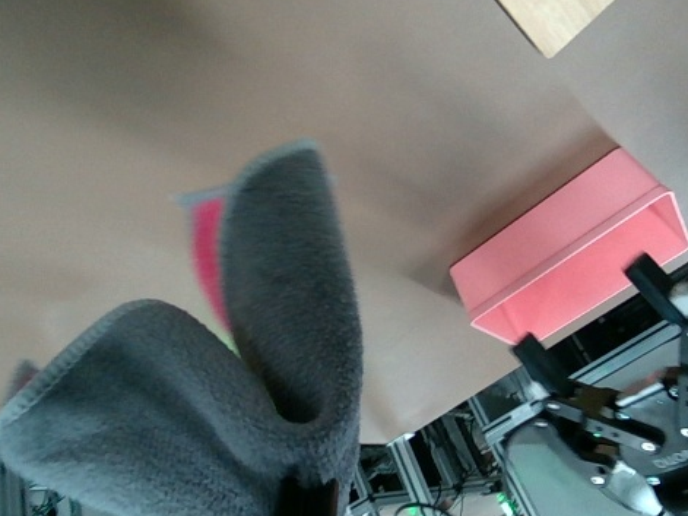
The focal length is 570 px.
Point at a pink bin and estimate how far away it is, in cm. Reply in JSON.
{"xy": [548, 290], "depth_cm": 96.0}
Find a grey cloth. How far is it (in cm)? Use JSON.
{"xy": [168, 433], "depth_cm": 16.8}
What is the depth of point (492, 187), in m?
0.763
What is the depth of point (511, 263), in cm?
84.0
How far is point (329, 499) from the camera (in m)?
0.148
